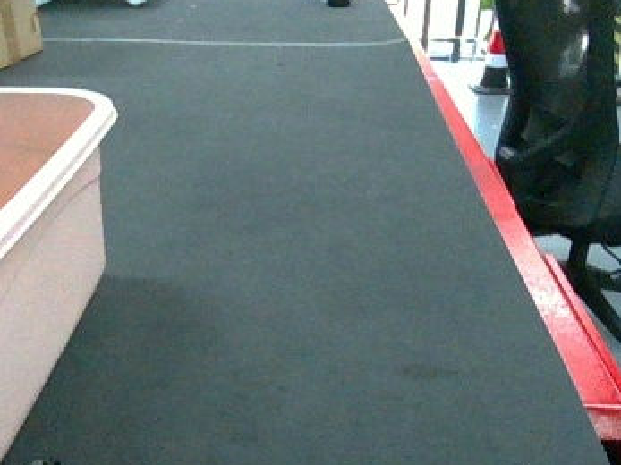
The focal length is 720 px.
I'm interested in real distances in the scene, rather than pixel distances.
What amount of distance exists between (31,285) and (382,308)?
10.78 inches

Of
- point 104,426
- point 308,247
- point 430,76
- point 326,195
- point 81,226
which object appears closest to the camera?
point 104,426

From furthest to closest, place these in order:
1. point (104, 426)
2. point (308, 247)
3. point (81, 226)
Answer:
point (308, 247) > point (81, 226) > point (104, 426)

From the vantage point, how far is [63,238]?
0.453 meters

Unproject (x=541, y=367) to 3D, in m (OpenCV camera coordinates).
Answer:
(0.159, 0.094, 0.496)

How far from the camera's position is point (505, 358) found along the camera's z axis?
19.99 inches

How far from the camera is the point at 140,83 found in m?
1.223

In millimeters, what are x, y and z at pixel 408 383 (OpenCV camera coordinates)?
(66, 102, 478)

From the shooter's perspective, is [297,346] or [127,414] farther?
[297,346]

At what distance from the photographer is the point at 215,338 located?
0.521m

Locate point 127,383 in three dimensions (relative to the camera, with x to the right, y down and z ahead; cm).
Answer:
(-12.2, 10.1, 46.8)

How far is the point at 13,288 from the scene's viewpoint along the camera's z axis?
14.59 inches

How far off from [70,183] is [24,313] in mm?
102

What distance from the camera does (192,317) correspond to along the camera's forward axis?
548 millimetres

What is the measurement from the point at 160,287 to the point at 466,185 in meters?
0.391

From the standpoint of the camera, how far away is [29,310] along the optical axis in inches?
15.67

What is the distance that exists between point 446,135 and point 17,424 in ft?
2.398

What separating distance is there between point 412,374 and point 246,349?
11.9 centimetres

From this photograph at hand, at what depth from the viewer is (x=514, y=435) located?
0.431 meters

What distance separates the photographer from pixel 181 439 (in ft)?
1.375

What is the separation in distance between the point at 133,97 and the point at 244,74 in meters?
0.229

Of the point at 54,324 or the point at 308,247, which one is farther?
the point at 308,247

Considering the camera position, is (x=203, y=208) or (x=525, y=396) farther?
(x=203, y=208)
